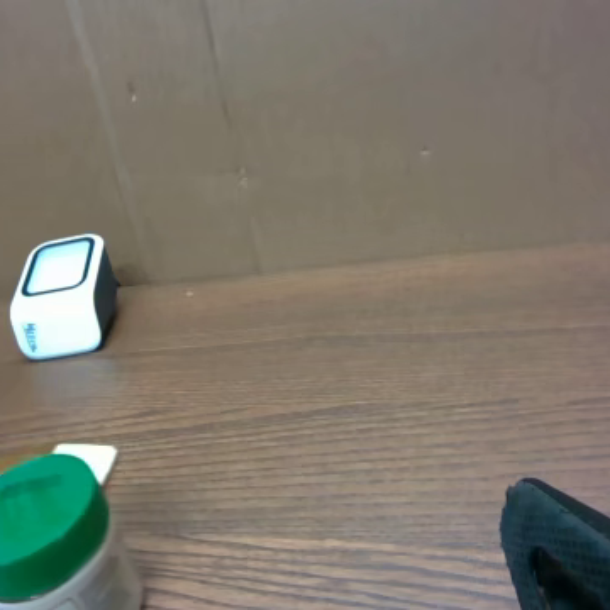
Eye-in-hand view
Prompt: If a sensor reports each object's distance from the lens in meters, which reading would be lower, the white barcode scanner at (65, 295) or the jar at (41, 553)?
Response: the jar

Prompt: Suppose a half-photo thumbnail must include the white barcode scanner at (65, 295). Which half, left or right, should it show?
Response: left

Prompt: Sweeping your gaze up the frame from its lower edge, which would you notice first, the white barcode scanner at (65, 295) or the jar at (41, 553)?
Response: the jar

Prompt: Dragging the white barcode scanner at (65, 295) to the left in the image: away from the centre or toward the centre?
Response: away from the centre

